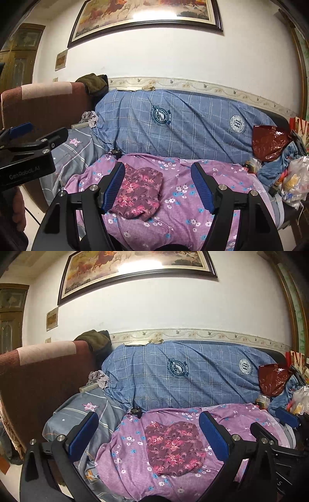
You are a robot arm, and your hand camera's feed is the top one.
The range from the camera to the garment at (138, 192) is 39.2 cm.
The range from the camera to the spot at pixel (82, 202) is 6.0 cm.
The range from the camera to the spot at pixel (243, 124) is 69.0 cm.
The range from the camera to the spot at pixel (151, 82) is 99.3 cm.
The range from the camera to the spot at pixel (241, 154) is 67.3 cm.
The range from the camera to the spot at pixel (174, 219) is 34.3 cm.
The distance from the garment at (138, 192) to the spot at pixel (174, 219) is 17.0 cm.
In this photo, of the spot at pixel (127, 67) and the spot at pixel (111, 196), the more distant one is the spot at pixel (127, 67).
